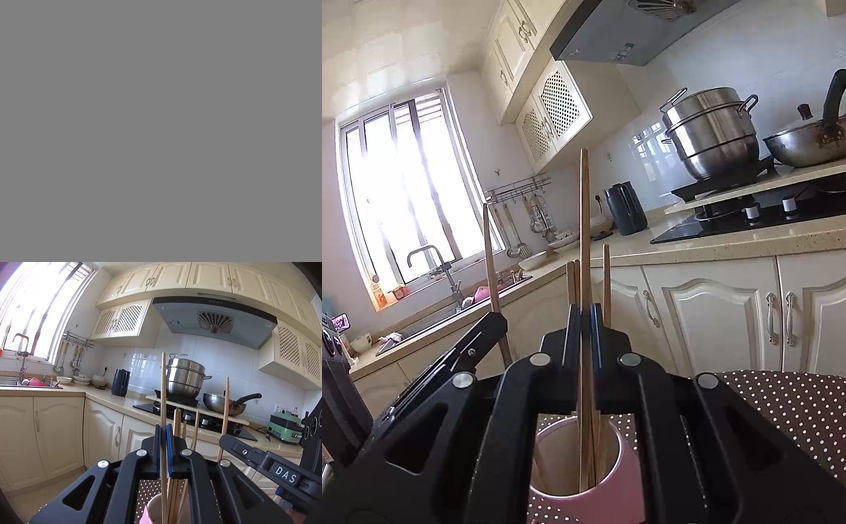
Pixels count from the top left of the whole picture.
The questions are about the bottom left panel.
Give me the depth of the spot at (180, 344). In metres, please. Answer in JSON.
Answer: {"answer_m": 1.117}
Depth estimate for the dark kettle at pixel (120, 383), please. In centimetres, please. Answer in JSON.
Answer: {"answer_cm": 98.6}
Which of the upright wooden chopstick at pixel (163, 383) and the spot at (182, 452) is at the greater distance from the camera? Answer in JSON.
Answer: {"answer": "upright wooden chopstick at pixel (163, 383)"}
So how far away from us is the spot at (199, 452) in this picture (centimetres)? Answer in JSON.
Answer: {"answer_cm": 52.0}
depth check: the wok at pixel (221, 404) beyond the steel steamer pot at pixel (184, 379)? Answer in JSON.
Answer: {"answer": false}
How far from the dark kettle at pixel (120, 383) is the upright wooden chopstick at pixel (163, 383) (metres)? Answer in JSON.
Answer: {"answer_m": 0.907}
